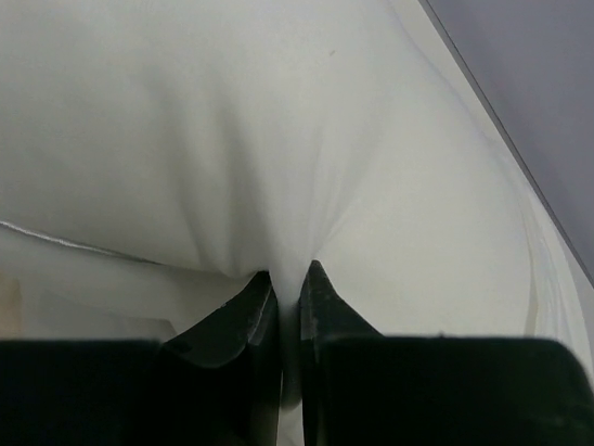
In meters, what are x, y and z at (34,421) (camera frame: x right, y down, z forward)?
(-0.019, 0.014, 0.031)

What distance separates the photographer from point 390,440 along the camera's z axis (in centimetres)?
3.1

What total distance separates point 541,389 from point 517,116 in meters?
0.67

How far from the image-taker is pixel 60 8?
0.12m

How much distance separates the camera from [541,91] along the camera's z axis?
1.837 ft

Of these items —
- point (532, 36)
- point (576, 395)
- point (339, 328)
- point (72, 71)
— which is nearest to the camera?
point (576, 395)

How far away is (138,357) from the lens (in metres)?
0.04

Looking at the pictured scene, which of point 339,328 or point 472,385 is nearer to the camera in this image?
point 472,385

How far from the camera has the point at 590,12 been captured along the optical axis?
1.513 ft

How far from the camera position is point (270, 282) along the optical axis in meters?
0.12

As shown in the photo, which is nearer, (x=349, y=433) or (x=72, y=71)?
(x=349, y=433)

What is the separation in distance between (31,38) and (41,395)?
0.13 m

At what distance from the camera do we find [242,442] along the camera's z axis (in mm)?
76

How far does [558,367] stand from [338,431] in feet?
0.06

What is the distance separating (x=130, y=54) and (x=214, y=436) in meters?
0.11

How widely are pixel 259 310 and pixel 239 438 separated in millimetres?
31

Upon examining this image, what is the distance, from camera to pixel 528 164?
65.8 cm

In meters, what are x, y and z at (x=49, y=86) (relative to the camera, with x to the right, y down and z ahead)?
(-0.072, -0.040, 0.124)

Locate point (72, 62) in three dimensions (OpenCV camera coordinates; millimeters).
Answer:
(-66, -47, 125)

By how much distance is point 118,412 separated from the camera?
0.04 m

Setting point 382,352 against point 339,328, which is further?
point 339,328

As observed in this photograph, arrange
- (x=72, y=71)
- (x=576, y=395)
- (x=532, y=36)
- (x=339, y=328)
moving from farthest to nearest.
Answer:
(x=532, y=36)
(x=72, y=71)
(x=339, y=328)
(x=576, y=395)
